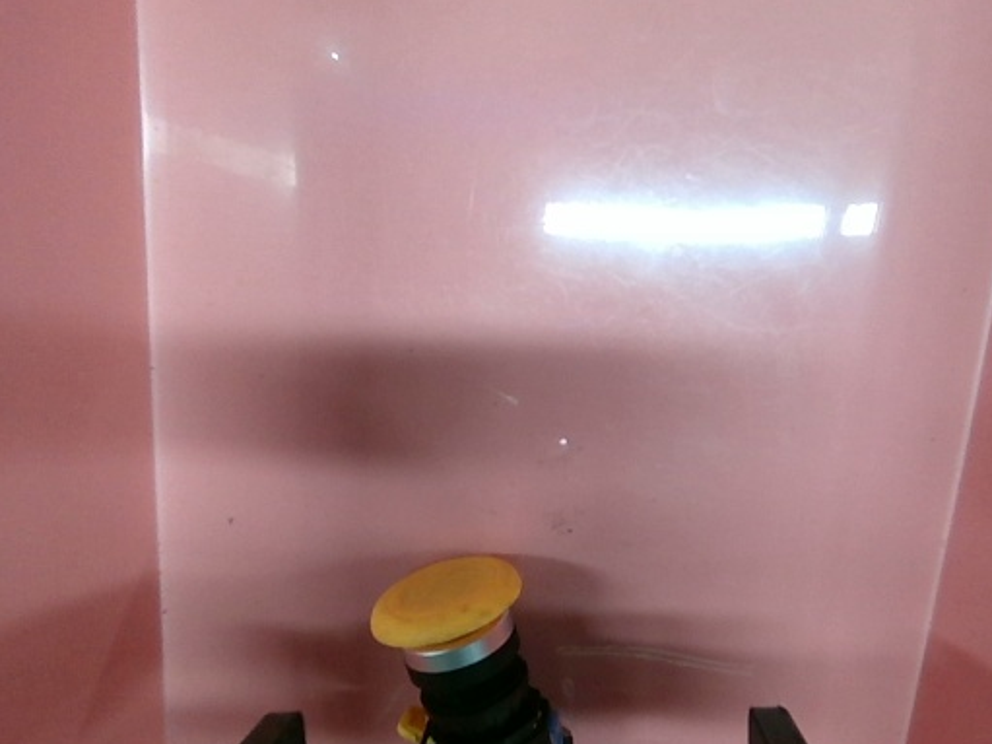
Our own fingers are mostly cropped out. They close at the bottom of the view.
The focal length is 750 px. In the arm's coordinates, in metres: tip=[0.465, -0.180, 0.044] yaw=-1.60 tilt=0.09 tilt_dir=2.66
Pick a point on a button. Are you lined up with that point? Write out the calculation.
Button: at (474, 717)
Where the gripper would land: (546, 635)
Gap right in the picture ≈ -0.017 m
Gap up in the picture ≈ -0.010 m
Picture right, in the arm's axes = (cos(yaw), sin(yaw)) = (cos(-1.60), sin(-1.60)) = (-0.029, -1.000)
Picture up, in the arm's axes = (-sin(yaw), cos(yaw)) = (1.000, -0.029)
Move = gap right × picture right + gap up × picture up = -0.017 × (-0.029, -1.000) + (-0.010) × (1.000, -0.029) = (-0.010, 0.017) m
Goal = tip + move = (0.465, -0.180) + (-0.010, 0.017) = (0.455, -0.163) m
Distance to move = √((-0.010)² + 0.017²) = 0.01972 m
Lined up (within 0.02 m)? 0.01972 < 0.02, so yes
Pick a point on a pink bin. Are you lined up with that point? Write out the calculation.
Pink bin: at (51, 381)
Where the gripper would land: (546, 635)
Gap right in the picture ≈ -0.108 m
Gap up in the picture ≈ 0.078 m
Picture right, in the arm's axes = (cos(yaw), sin(yaw)) = (cos(-1.60), sin(-1.60)) = (-0.029, -1.000)
Picture up, in the arm's axes = (-sin(yaw), cos(yaw)) = (1.000, -0.029)
Move = gap right × picture right + gap up × picture up = -0.108 × (-0.029, -1.000) + 0.078 × (1.000, -0.029) = (0.081, 0.106) m
Goal = tip + move = (0.465, -0.180) + (0.081, 0.106) = (0.546, -0.074) m
Distance to move = √(0.081² + 0.106²) = 0.133 m
Lined up (within 0.02 m)? 0.133 ≥ 0.02, so no
